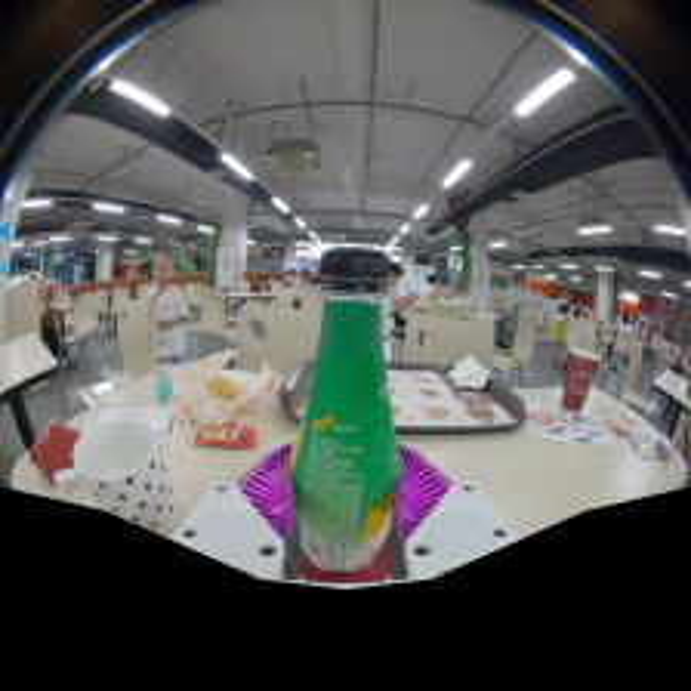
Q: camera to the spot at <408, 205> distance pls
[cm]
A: About 555.2 cm.
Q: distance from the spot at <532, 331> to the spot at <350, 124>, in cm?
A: About 334.1 cm.
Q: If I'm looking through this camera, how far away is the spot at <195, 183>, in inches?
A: About 165.6 in.
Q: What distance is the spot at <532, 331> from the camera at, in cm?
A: About 175.2 cm.
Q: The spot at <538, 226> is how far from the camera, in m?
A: About 4.510 m.
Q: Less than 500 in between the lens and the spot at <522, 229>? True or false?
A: True.
